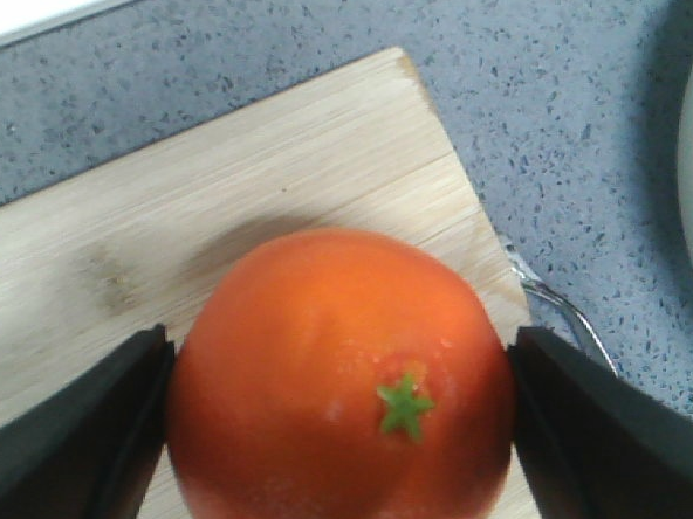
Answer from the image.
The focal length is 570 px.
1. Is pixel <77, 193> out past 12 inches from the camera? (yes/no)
No.
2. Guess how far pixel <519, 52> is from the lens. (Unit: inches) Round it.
7 inches.
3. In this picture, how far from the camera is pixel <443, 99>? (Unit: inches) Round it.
7 inches.
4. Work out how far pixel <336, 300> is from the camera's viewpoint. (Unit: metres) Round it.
0.09 metres.
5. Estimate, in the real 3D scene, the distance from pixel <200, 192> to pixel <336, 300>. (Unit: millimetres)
67 millimetres.
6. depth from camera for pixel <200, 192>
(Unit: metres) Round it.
0.14 metres.
